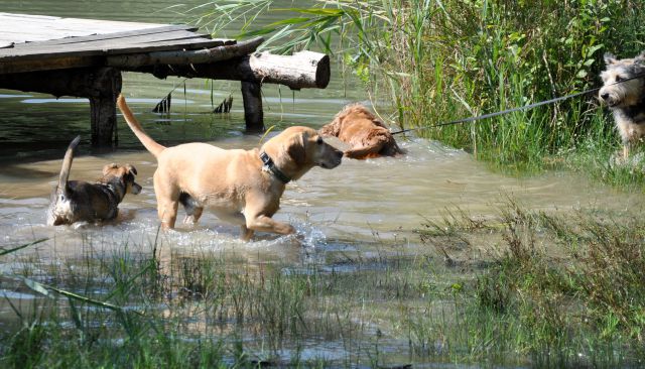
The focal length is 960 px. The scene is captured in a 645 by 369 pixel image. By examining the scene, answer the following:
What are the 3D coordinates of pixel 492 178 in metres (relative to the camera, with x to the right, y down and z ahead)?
(1.73, -0.06, 9.79)

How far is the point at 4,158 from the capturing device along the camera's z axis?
34.0 ft

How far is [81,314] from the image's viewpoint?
4402mm

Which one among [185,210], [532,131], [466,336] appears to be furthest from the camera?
[532,131]

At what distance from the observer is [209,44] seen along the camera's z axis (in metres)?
11.8

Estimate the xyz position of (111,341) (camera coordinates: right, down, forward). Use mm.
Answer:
(-912, 677, 4156)

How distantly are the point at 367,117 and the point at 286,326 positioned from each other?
6.73 m

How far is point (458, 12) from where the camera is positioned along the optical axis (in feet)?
35.3

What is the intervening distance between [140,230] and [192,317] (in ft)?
9.99

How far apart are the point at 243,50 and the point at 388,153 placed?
8.72 feet

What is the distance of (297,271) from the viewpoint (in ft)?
20.0

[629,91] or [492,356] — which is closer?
[492,356]

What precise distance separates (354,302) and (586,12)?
627 cm

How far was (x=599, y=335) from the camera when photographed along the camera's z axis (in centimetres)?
476

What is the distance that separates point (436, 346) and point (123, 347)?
4.89 ft

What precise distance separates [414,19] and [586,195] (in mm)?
2879

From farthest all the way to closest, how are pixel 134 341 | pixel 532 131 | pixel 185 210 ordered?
pixel 532 131 → pixel 185 210 → pixel 134 341

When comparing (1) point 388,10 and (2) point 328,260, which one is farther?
(1) point 388,10

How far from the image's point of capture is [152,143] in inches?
301

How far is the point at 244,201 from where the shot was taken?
23.7 ft

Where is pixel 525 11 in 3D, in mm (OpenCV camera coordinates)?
(2216, -1886, 10500)

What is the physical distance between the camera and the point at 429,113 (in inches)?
430
